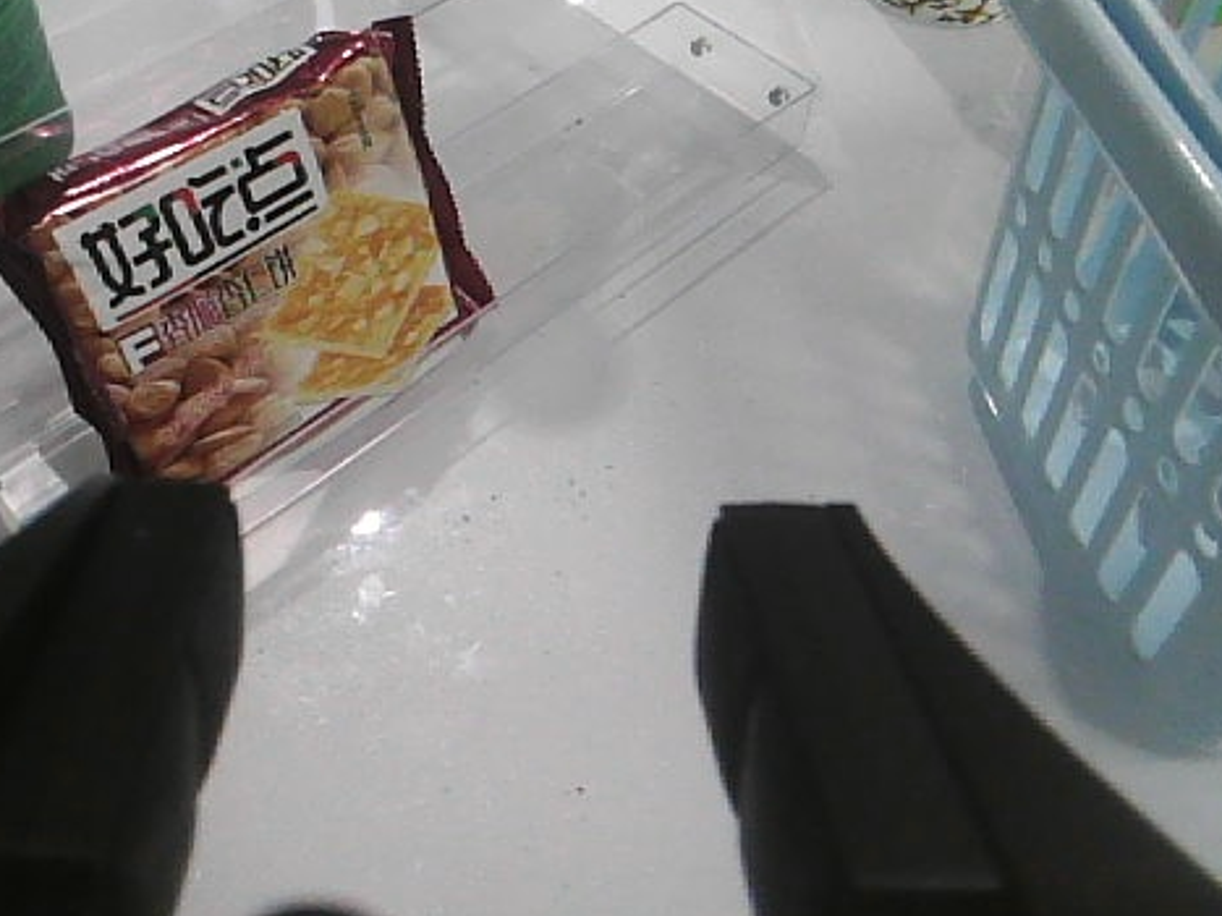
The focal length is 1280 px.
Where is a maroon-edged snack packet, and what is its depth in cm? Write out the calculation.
Location: (239, 273)
Edges: (62, 364), (438, 169)
Size in pixels = √((438 - 62)² + (364 - 169)²) = 424 px
Real size ≈ 13.4 cm
Distance from the camera = focal length × real size / size in pixels = 1280 × 13.4 / 424 = 40.5 cm
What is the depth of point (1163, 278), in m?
0.317
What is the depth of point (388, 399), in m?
0.446
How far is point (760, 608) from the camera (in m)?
0.096
